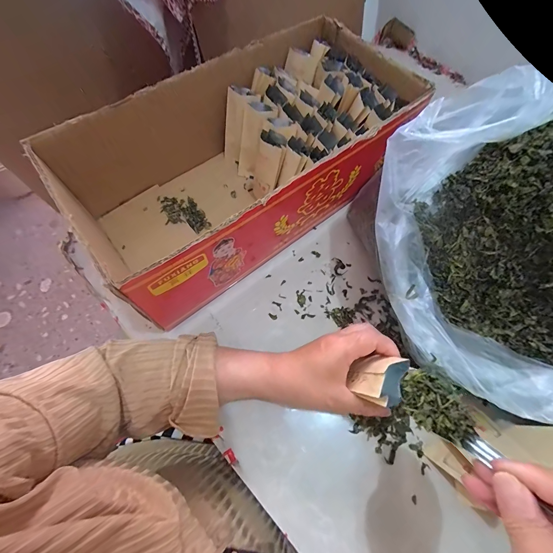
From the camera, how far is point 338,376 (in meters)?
0.277

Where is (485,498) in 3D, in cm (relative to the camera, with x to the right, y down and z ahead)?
(14.2, 15.1, 19.7)

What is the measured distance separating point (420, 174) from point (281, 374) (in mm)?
250

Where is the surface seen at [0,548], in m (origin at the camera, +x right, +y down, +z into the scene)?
(-0.142, 0.141, 0.150)

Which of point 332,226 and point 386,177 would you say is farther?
point 332,226

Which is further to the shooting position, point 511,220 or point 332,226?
point 332,226

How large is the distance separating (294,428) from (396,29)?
83.6 centimetres

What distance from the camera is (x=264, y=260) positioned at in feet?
1.352

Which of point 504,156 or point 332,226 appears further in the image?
point 332,226

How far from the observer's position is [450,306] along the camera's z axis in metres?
0.319

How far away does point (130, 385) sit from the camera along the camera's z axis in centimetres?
28.0

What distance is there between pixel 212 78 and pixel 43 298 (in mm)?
1084

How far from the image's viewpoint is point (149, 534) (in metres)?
0.202

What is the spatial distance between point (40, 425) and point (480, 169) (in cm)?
44.6

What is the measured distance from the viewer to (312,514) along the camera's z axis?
302 mm

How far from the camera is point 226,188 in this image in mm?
476

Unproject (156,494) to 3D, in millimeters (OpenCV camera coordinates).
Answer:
(-97, 176, 235)

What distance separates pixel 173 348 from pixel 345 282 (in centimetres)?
23.9

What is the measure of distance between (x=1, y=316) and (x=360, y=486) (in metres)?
1.306

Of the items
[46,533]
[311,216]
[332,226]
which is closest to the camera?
[46,533]

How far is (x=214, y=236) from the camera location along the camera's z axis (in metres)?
0.276

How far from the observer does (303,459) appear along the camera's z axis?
32.3 cm

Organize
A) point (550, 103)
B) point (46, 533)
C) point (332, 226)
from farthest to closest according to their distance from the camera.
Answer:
point (332, 226) → point (550, 103) → point (46, 533)
